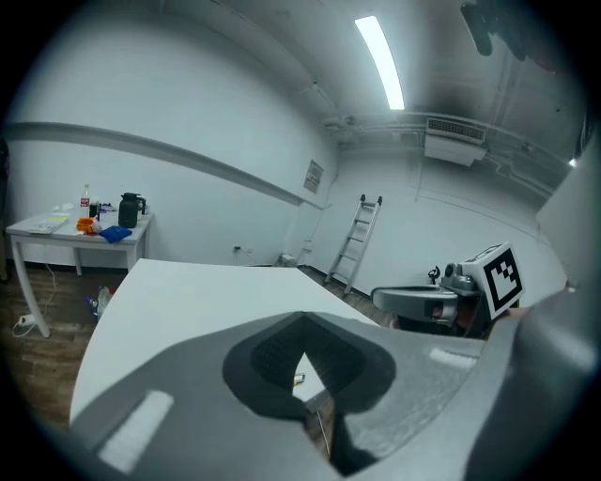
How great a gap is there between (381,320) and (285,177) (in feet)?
8.31

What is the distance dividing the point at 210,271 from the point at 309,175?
229.3 centimetres

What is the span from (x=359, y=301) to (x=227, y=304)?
7.505 feet

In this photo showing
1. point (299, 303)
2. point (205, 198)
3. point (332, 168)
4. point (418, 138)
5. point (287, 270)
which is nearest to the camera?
point (299, 303)

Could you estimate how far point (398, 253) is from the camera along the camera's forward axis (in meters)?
2.06

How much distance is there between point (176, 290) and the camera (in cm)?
34.2

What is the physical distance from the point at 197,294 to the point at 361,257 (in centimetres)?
244.7

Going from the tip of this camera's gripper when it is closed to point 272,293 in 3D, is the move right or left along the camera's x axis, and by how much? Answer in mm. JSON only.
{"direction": "left", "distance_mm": 121}

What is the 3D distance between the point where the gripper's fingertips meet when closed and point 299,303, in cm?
44.1

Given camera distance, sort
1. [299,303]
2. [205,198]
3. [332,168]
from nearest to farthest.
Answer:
[299,303]
[205,198]
[332,168]

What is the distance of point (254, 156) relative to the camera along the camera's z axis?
1610 millimetres

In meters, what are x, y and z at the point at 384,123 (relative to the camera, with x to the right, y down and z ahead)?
(1.327, -1.874, 1.691)

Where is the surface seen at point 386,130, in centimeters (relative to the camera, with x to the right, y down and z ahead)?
(134.5, -175.4, 171.2)

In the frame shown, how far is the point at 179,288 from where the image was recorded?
0.36m

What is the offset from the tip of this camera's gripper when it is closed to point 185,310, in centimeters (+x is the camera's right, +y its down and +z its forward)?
(-32.0, 13.6, 18.5)

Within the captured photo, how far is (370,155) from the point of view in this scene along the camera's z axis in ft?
7.91

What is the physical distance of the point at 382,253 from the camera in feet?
7.25

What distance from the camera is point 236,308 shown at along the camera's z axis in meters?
0.39

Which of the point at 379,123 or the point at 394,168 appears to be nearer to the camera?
the point at 379,123

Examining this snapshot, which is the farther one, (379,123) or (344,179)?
(344,179)

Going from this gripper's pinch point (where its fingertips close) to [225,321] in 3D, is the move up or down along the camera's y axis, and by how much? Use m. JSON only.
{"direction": "down", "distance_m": 0.167}

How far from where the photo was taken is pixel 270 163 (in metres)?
1.81

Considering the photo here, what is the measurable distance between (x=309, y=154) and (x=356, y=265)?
6.880 feet

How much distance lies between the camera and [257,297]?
0.48 m

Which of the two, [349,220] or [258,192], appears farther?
[349,220]

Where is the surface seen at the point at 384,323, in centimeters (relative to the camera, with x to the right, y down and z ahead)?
(113.7, 114.5, 161.9)

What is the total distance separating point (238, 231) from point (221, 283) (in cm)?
153.7
